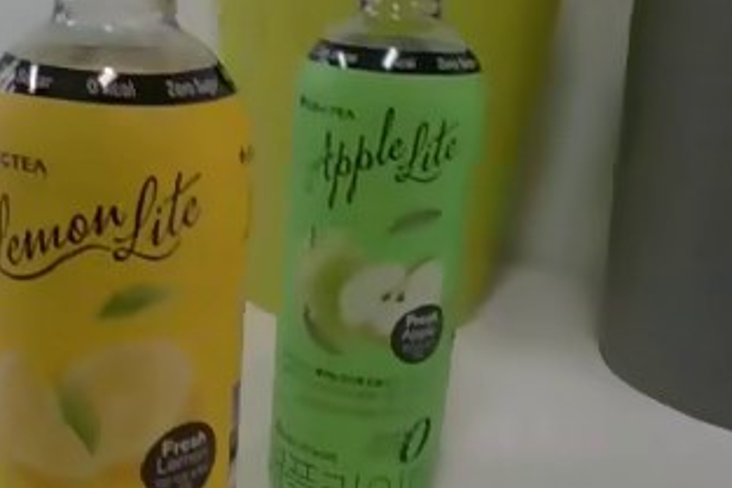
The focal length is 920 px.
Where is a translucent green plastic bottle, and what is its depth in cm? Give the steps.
Location: (389, 122)
Edge pixels: (292, 210), (459, 225)
Size in pixels = √((459 − 292)² + (225 − 210)²) = 168 px
Real size ≈ 5.4 cm
Depth = focal length × real size / size in pixels = 920 × 5.4 / 168 = 29.6 cm
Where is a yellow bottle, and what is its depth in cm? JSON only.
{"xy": [108, 180], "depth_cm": 18.4}
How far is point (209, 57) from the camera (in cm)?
20.0
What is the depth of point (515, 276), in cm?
60.6
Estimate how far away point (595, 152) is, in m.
0.575
